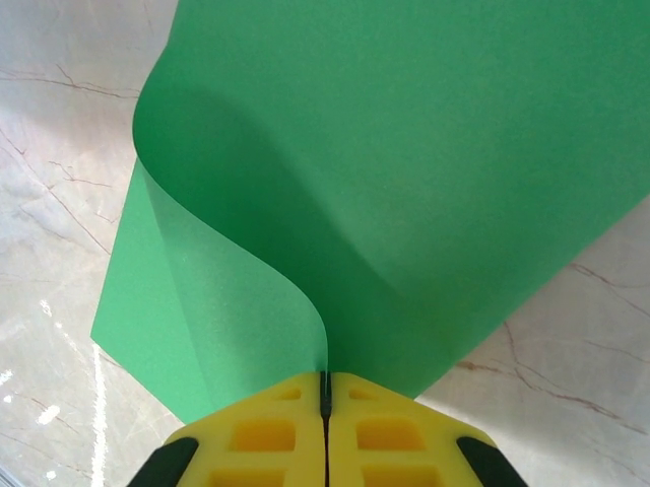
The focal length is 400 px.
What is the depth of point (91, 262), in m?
0.136
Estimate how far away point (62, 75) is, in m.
0.112
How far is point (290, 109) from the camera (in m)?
0.083
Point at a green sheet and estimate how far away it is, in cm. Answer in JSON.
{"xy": [367, 175], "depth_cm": 8.1}
